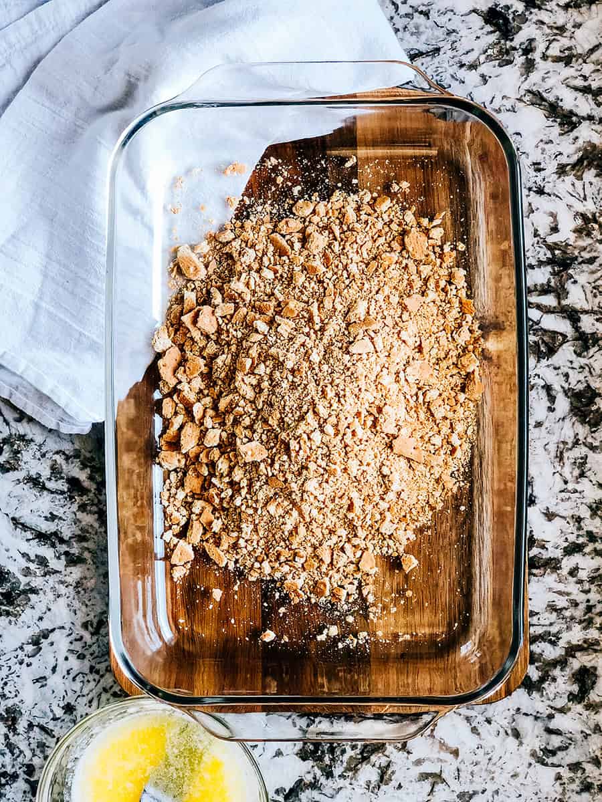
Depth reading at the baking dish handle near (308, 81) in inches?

The baking dish handle near (308, 81) sits about 25.5 inches away.

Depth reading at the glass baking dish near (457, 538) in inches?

The glass baking dish near (457, 538) sits about 26.1 inches away.

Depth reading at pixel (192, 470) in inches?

Pixel (192, 470) sits about 25.7 inches away.

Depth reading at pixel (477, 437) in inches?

Pixel (477, 437) sits about 25.8 inches away.

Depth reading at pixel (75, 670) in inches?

Pixel (75, 670) sits about 27.9 inches away.

